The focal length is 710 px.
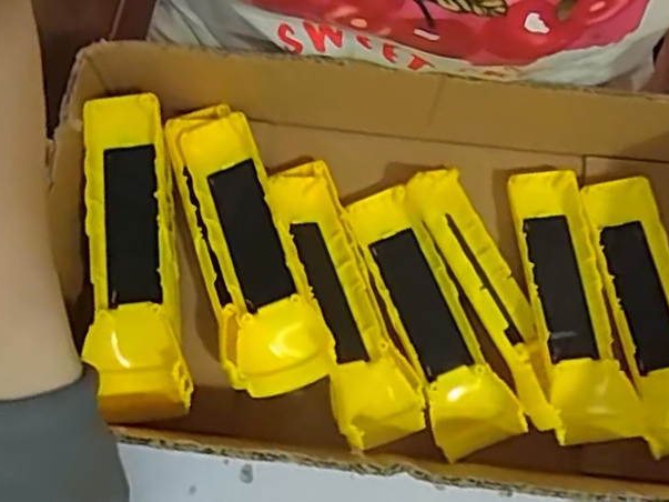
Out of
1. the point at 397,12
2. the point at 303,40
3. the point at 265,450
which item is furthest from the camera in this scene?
the point at 303,40

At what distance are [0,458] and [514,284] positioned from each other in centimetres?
29.5

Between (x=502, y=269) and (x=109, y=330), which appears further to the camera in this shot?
(x=502, y=269)

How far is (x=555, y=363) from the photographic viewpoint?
418 millimetres

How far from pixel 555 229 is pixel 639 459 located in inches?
5.66

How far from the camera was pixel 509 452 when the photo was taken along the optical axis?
1.324 ft

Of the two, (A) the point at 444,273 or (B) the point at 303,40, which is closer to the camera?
(B) the point at 303,40

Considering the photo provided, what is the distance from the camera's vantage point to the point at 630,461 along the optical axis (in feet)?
1.324

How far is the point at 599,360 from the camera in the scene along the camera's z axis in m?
0.418

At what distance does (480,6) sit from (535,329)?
0.698 feet

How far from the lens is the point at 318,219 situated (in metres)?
0.441

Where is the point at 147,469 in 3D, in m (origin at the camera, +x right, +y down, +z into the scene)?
(-0.100, 0.116, 0.374)

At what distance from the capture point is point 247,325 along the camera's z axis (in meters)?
0.384

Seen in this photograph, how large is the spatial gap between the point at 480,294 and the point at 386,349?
63 mm

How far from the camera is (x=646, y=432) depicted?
15.93 inches

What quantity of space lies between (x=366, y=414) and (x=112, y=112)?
22.4 centimetres

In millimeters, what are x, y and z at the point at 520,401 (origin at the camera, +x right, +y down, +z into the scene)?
(106, 85, 404)

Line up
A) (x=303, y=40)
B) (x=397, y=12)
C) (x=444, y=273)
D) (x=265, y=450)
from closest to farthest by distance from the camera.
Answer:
(x=397, y=12), (x=265, y=450), (x=303, y=40), (x=444, y=273)

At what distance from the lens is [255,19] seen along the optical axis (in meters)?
0.382

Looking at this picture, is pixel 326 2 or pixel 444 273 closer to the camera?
pixel 326 2

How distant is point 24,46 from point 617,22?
0.270 m

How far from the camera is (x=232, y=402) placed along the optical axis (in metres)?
0.417

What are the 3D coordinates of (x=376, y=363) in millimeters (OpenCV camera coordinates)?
(24, 65, 408)
